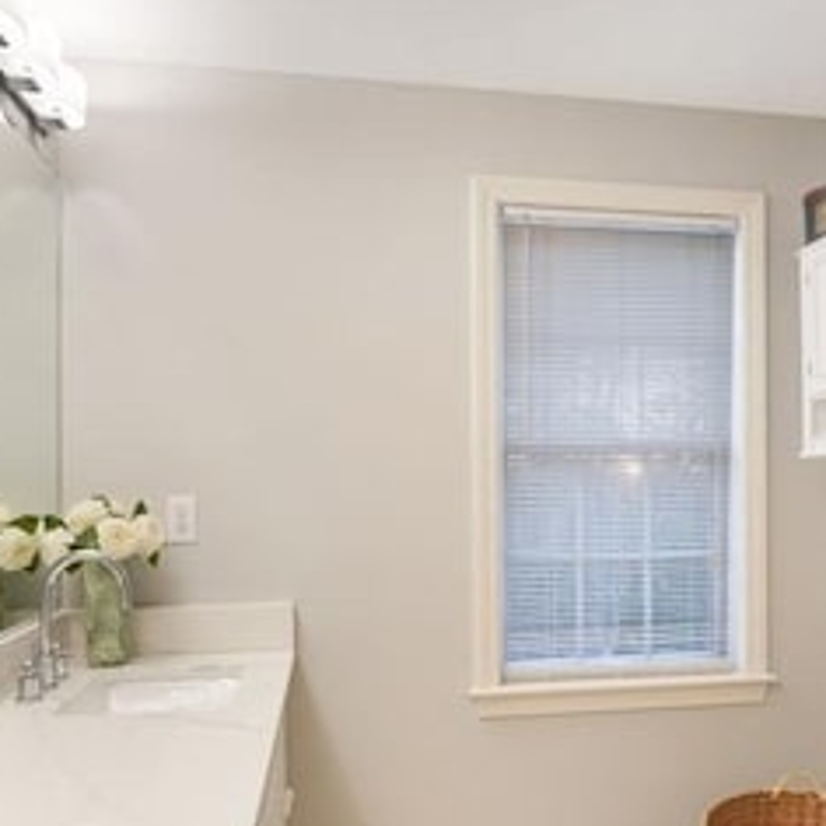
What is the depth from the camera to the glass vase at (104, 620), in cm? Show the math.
Edges: (103, 560), (109, 667)
True span across the line of sight ≈ 25.5 cm
Apparent span = √((109 − 103)² + (667 − 560)²) = 107 px
Focal length ≈ 840 px
Depth = focal length × true span ÷ apparent span = 840 × 25.5 ÷ 107 = 200.2 cm
